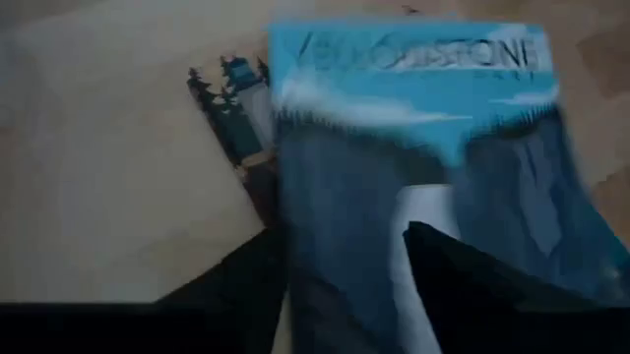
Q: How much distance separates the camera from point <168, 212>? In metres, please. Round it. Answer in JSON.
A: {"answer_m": 0.15}
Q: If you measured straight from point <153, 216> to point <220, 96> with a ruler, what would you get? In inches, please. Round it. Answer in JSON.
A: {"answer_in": 3}
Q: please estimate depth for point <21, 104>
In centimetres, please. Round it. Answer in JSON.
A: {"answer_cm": 15}
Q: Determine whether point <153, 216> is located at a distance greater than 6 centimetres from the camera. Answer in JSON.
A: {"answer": true}
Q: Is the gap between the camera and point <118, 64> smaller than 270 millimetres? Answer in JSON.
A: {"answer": true}
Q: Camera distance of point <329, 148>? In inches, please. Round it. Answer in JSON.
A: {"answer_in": 5}
